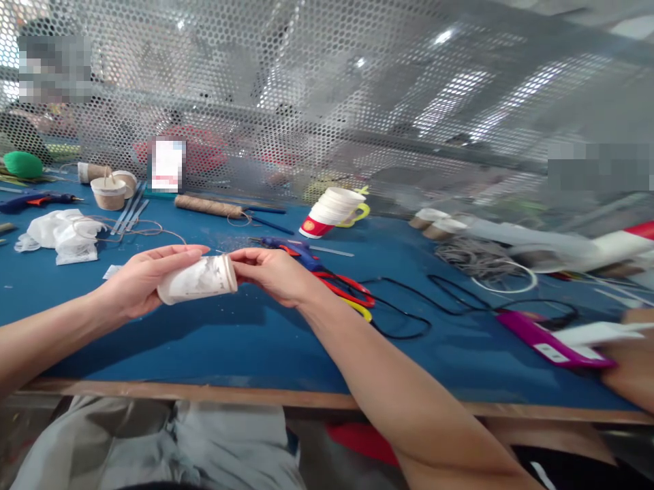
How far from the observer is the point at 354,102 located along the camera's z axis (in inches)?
97.47

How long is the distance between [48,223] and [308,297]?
0.396 m

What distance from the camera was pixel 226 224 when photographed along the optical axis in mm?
455

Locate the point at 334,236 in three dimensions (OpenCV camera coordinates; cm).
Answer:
(1.7, -2.7, 64.4)

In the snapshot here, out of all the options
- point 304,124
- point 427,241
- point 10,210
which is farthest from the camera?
point 304,124

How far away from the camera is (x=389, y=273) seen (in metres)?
0.566

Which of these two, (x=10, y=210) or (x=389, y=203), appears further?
(x=389, y=203)

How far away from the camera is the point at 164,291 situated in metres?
0.168

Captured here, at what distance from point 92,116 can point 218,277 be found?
56.6 cm

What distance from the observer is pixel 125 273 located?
5.37 inches

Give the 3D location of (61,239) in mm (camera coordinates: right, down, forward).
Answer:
(-347, -10, 177)

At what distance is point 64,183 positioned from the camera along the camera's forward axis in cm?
30.0

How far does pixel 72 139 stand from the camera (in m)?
0.292

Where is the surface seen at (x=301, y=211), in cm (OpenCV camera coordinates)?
(-6.3, -12.8, 69.5)

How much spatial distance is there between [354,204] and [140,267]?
45.3 cm

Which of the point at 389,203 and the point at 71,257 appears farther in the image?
the point at 389,203

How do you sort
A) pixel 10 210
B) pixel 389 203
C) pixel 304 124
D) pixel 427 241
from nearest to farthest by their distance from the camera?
1. pixel 10 210
2. pixel 427 241
3. pixel 389 203
4. pixel 304 124

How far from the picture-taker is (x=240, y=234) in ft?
1.474

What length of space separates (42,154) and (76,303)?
60.5cm

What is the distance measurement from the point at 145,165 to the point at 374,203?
79.2cm

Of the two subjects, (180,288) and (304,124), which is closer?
(180,288)

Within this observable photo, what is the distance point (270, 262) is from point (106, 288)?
0.172m

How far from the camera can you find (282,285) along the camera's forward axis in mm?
238
